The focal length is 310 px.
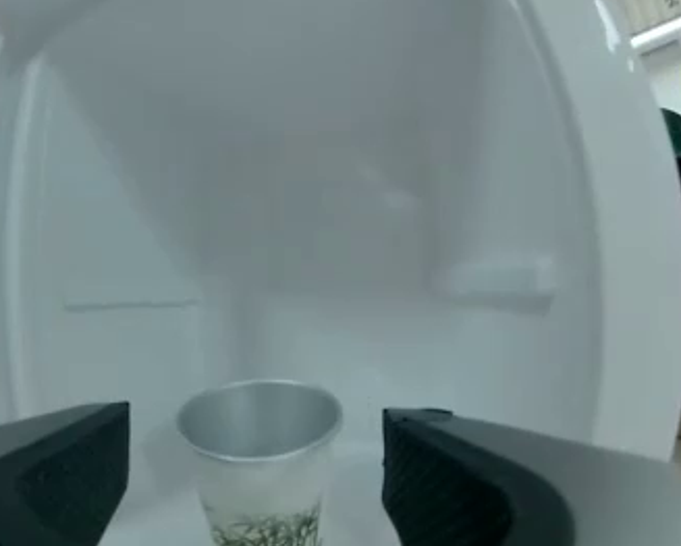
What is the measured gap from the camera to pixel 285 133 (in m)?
0.245

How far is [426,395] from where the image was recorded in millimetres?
265

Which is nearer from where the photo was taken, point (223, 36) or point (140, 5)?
point (140, 5)

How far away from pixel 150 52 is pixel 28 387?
0.204 metres

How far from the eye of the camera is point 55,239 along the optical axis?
0.117 meters

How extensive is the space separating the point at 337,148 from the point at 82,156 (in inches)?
7.71

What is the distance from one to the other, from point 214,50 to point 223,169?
11.3cm

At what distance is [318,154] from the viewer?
25.8 cm

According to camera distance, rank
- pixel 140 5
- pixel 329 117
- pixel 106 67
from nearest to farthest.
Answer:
1. pixel 140 5
2. pixel 106 67
3. pixel 329 117

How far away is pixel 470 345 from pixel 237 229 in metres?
0.221

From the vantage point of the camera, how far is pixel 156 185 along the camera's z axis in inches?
7.56

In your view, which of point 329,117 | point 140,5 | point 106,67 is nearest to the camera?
point 140,5

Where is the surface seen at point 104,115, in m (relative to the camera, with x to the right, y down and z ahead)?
(-0.140, -0.100, 0.142)

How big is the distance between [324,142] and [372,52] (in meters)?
0.086

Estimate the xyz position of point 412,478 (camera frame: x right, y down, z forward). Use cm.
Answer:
(1.9, 4.9, 7.1)

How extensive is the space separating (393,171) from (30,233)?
0.259 meters

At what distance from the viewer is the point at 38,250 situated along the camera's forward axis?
0.108 metres

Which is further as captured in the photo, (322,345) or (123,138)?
(322,345)

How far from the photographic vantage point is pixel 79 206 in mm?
132

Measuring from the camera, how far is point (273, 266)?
26.4 centimetres

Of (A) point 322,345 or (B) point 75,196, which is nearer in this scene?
(B) point 75,196

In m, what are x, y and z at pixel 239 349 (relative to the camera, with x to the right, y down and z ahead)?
(-0.086, 0.069, 0.260)

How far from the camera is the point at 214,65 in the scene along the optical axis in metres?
0.167
